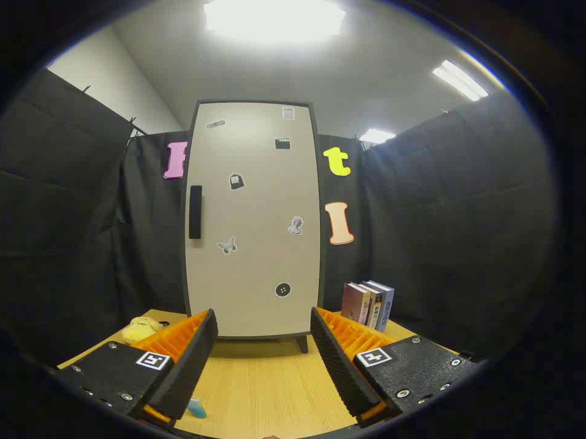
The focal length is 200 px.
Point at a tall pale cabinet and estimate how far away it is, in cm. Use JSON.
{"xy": [253, 219], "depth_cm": 47.8}
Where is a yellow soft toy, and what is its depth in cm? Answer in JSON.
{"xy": [140, 329], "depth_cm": 50.1}
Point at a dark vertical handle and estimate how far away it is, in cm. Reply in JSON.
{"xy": [195, 212], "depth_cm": 45.4}
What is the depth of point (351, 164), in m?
1.284
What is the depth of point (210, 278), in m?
0.459
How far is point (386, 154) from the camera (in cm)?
107.3
